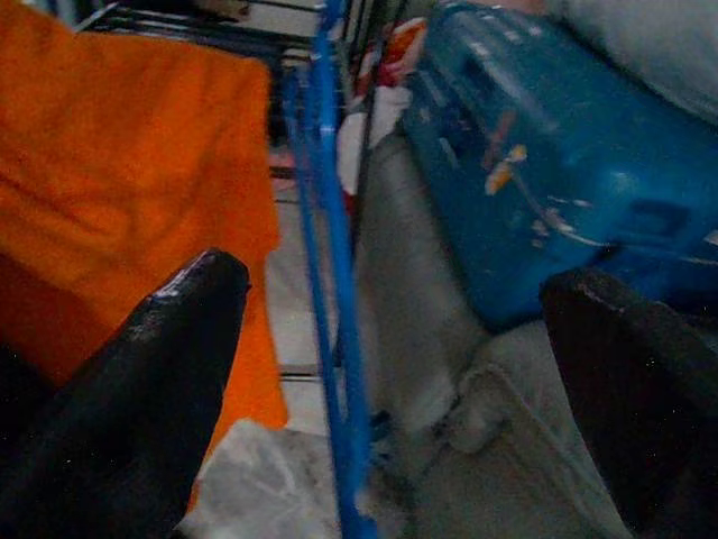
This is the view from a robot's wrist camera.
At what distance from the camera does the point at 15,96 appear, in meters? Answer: about 0.22 m
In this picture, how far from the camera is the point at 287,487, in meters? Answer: about 0.77 m
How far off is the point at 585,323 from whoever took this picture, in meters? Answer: about 0.08 m
